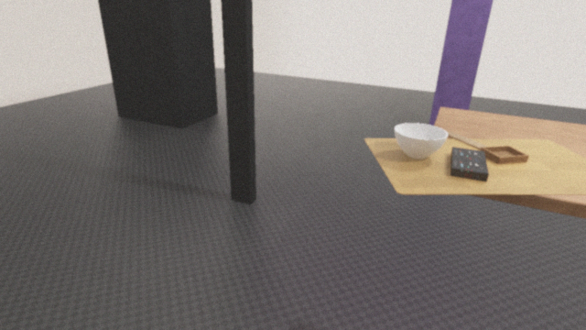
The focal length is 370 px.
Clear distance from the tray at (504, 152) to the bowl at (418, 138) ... 0.101 meters
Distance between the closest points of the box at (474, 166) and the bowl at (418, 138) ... 0.027 meters
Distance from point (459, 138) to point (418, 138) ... 0.226 meters
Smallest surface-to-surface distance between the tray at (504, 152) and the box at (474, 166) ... 0.013 meters
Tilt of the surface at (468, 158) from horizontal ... 0°
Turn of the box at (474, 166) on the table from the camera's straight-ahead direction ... 21°
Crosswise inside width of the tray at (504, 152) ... 0.053 meters
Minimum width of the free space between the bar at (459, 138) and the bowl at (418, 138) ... 0.118 meters
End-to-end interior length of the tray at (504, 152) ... 0.065 meters
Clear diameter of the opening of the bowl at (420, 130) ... 0.108 meters
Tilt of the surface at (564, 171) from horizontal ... 0°
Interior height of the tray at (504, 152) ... 0.012 meters
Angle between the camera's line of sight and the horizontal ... 24°
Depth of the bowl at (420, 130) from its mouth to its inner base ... 0.055 meters
